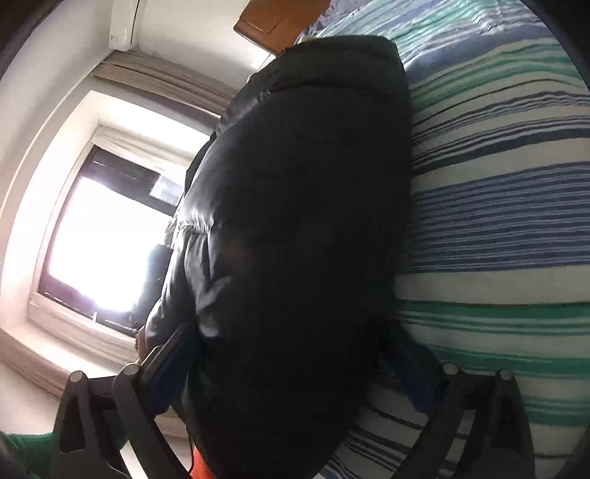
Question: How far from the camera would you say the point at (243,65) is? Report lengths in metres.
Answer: 1.521

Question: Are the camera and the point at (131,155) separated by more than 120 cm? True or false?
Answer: true

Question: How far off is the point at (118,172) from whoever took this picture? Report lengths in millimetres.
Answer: 2142

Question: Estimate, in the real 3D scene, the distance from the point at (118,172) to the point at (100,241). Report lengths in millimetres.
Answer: 942

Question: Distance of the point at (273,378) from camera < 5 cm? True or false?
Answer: false

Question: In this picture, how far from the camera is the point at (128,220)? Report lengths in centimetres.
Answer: 225.5

